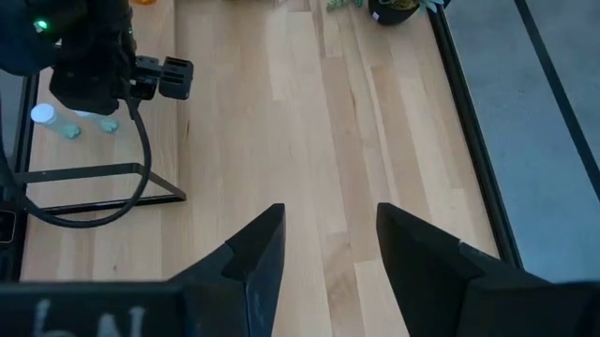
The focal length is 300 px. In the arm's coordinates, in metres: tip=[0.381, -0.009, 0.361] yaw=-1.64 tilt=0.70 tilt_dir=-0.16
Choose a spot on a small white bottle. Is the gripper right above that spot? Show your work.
Small white bottle: pixel (47, 116)
Going straight down, the gripper lands at: (286, 259)
Gap right in the picture ≈ -0.309 m
Gap up in the picture ≈ 0.162 m
Picture right, in the arm's axes = (cos(yaw), sin(yaw)) = (cos(-1.64), sin(-1.64)) = (-0.069, -0.998)
Picture up, in the arm's axes = (-sin(yaw), cos(yaw)) = (0.998, -0.069)
Move = gap right · picture right + gap up · picture up = -0.309 · (-0.069, -0.998) + 0.162 · (0.998, -0.069) = (0.183, 0.297) m
Target = tip + move = (0.381, -0.009) + (0.183, 0.297) = (0.564, 0.288) m
Distance to move = √(0.183² + 0.297²) = 0.349 m
Lined up (within 0.02 m)? 0.349 ≥ 0.02, so no
